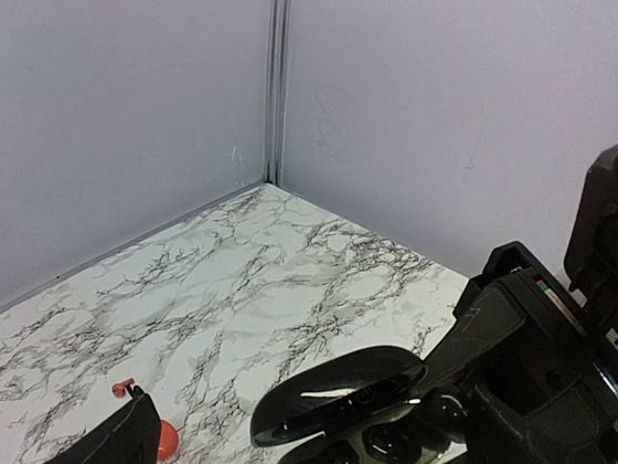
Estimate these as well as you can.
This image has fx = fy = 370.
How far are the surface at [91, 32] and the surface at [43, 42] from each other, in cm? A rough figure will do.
8 cm.

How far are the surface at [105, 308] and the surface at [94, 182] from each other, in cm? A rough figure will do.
22 cm.

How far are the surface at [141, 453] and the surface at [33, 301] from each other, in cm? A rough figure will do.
58 cm.

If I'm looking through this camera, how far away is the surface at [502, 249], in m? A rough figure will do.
0.14 m.

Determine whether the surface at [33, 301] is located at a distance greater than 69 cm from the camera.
No.

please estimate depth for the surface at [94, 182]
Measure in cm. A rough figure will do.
56 cm.

